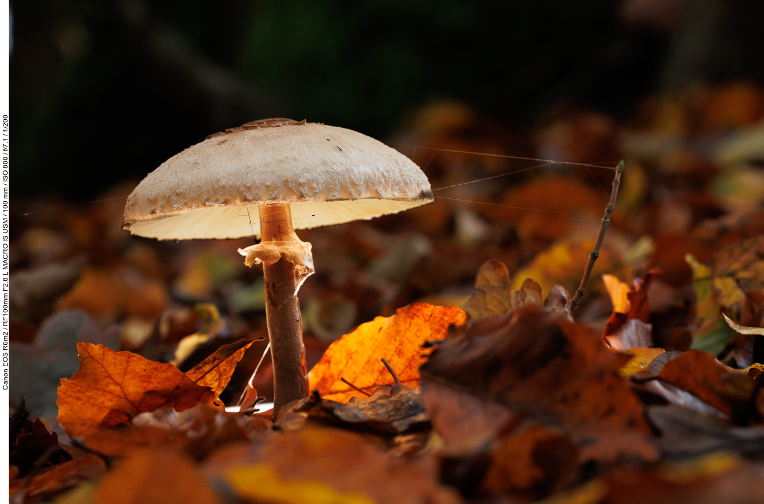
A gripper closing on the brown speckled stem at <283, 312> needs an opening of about 0.012 meters.
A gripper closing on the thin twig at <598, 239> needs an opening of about 0.002 meters.
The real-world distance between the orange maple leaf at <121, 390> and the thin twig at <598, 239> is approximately 0.164 meters.
